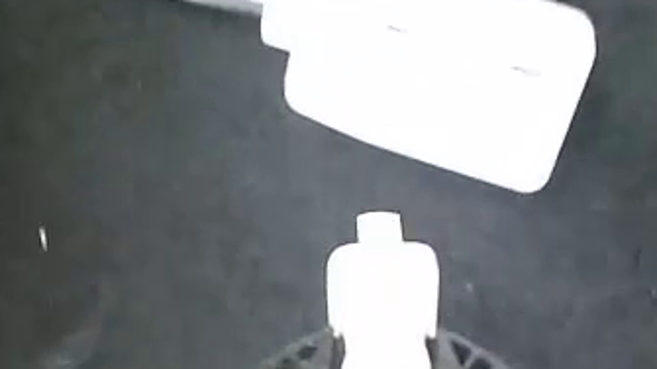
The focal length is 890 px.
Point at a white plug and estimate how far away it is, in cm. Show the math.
Location: (450, 67)
Opposite edges: (264, 6), (573, 109)
Size in pixels = √((573 − 264)² + (109 − 6)²) = 326 px
Real size ≈ 5.7 cm
Distance = focal length × real size ÷ size in pixels = 890 × 5.7 ÷ 326 = 15.6 cm
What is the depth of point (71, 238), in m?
0.18
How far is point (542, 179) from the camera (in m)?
0.16
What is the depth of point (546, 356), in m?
0.19
